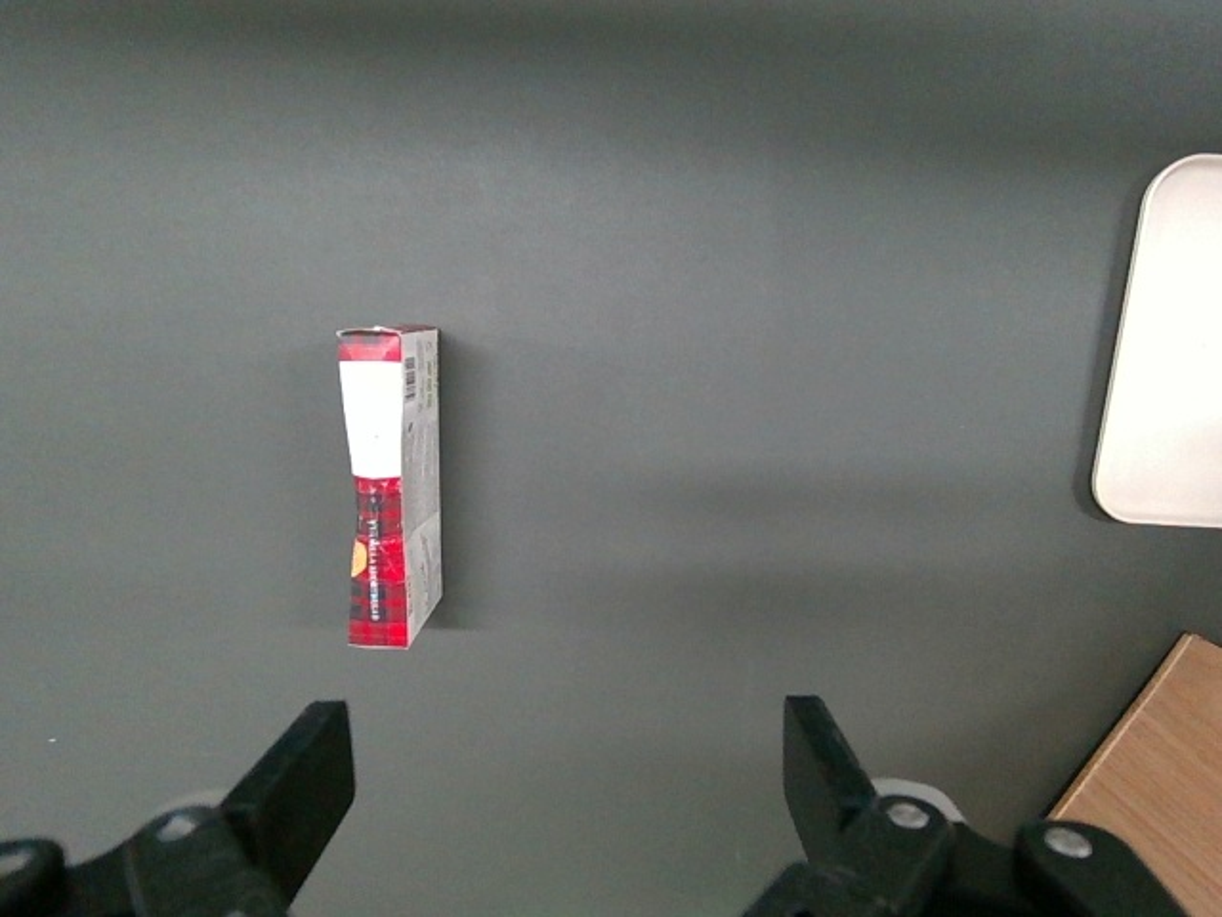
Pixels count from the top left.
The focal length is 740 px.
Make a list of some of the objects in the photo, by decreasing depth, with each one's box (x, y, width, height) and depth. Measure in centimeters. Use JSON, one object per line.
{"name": "brown wooden board", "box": [1050, 634, 172, 281], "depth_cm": 53.6}
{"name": "white tray", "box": [1094, 155, 128, 372], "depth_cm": 53.6}
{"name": "red and white box", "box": [338, 325, 105, 323], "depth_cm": 42.5}

